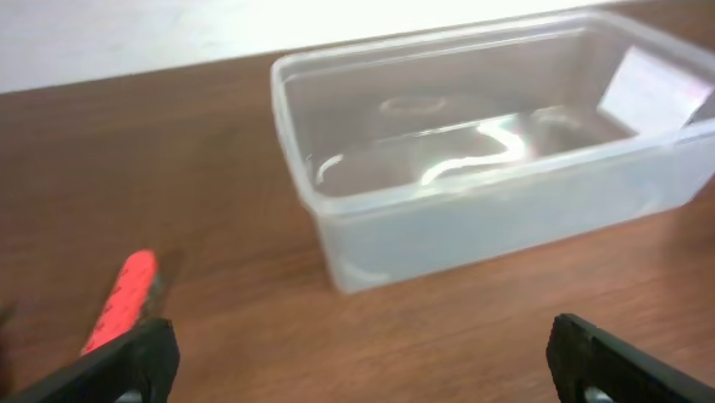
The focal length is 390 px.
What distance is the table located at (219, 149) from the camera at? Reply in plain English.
Depth: 40.8 cm.
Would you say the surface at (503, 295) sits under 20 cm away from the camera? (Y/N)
N
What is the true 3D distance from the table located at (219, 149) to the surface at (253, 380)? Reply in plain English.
About 25.0 cm apart.
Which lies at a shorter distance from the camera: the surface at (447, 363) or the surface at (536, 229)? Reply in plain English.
The surface at (447, 363) is closer.
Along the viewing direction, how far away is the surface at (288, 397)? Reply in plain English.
About 22.6 cm.
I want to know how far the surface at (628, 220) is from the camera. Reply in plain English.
Approximately 30.4 cm.
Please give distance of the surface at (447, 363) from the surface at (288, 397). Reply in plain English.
Around 9.4 cm, point to point.
